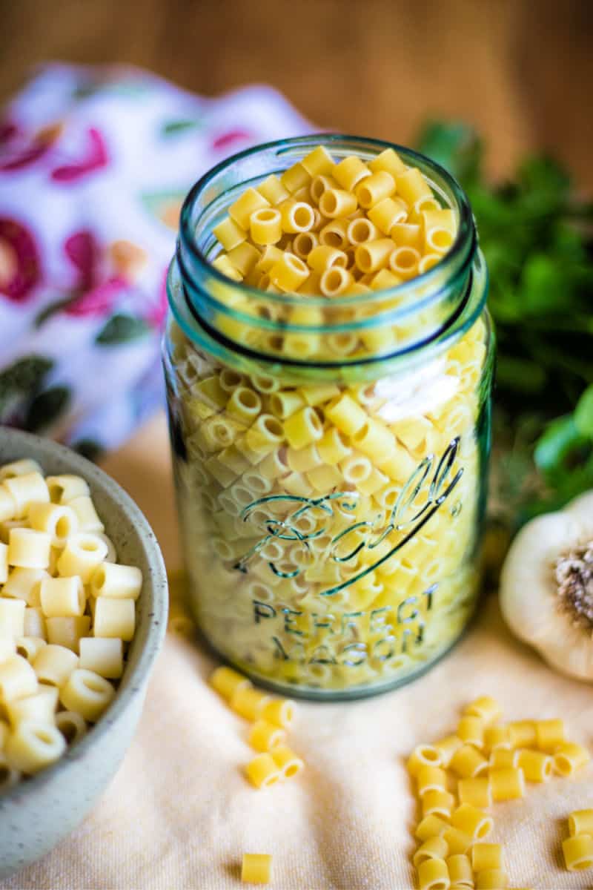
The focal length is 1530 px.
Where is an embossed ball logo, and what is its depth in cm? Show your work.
Position in the image: (344, 526)
Edge pixels: (236, 564), (458, 481)
Apparent size = √((458 - 236)² + (564 - 481)²) = 237 px
Actual size ≈ 5.9 cm
Depth = focal length × actual size / apparent size = 1530 × 5.9 / 237 = 38.1 cm
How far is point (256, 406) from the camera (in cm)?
36.6
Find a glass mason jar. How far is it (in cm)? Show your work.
Position in the image: (328, 451)
Edge pixels: (306, 139), (346, 696)
Apparent size = √((346 - 306)² + (696 - 139)²) = 558 px
Actual size ≈ 13.8 cm
Depth = focal length × actual size / apparent size = 1530 × 13.8 / 558 = 37.8 cm
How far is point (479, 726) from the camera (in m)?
0.415
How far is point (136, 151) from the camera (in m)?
0.547
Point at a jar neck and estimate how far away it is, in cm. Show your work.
Position in the image: (320, 319)
Edge pixels: (170, 268), (482, 302)
Apparent size = √((482 - 170)² + (302 - 268)²) = 314 px
Actual size ≈ 7.4 cm
Depth = focal length × actual size / apparent size = 1530 × 7.4 / 314 = 36.1 cm
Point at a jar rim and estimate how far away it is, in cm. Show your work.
Position in the image: (337, 301)
Edge pixels: (182, 215), (473, 231)
Apparent size = √((473 - 182)² + (231 - 215)²) = 291 px
Actual size ≈ 6.9 cm
Depth = focal length × actual size / apparent size = 1530 × 6.9 / 291 = 36.3 cm
